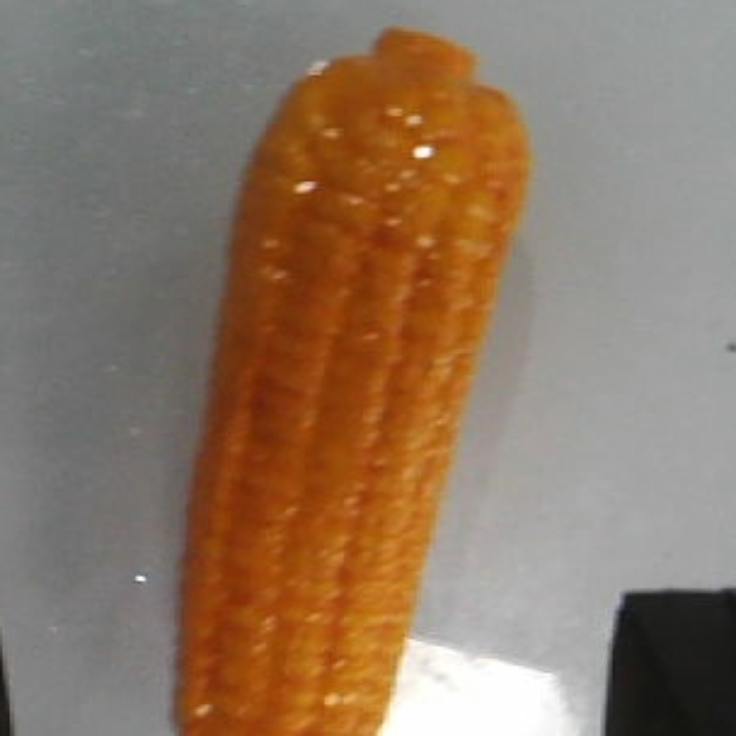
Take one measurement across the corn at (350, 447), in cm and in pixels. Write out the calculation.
Actual size ≈ 3.9 cm
Edge pixels: (208, 410), (444, 473)
Apparent size = √((444 − 208)² + (473 − 410)²) = 244 px
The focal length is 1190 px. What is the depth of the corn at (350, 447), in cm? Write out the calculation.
Depth = focal length × actual size ÷ apparent size = 1190 × 3.9 ÷ 244 = 19.0 cm
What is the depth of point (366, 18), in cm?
22.0
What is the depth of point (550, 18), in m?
0.220
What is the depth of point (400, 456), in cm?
18.3
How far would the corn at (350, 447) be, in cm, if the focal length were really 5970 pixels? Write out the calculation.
Depth = focal length × actual size ÷ apparent size = 5970 × 3.9 ÷ 244 = 95.4 cm
